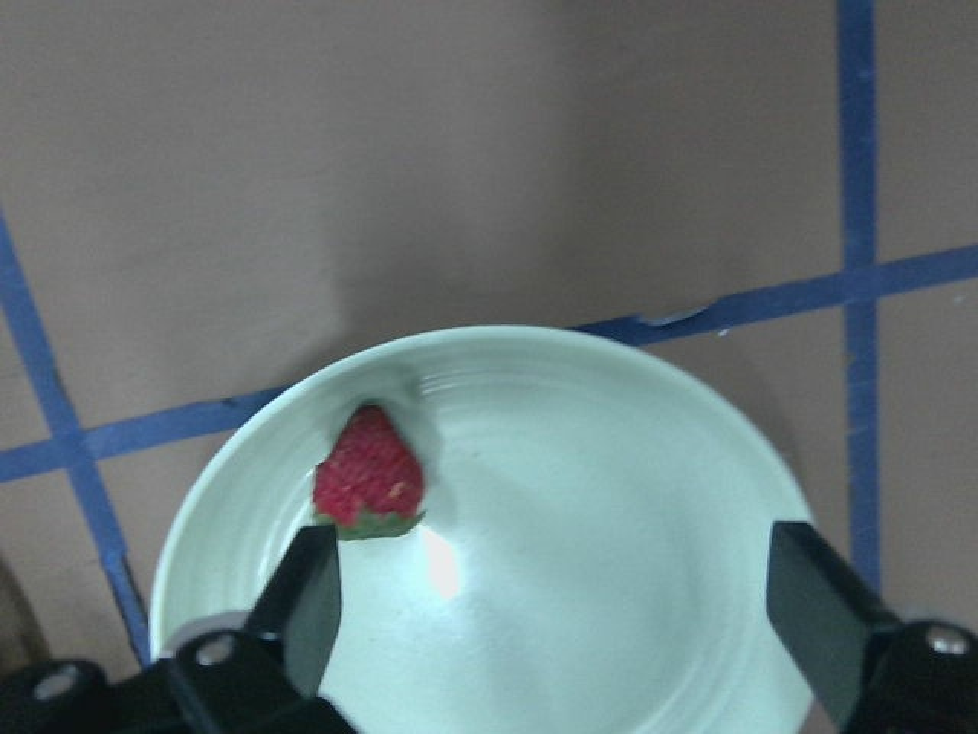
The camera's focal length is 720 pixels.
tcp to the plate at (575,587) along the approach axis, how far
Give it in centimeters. 5.9
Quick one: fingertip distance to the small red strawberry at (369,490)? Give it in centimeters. 5.7
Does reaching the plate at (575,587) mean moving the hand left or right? right
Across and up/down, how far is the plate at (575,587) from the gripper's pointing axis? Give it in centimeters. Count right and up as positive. [1.1, -4.5]
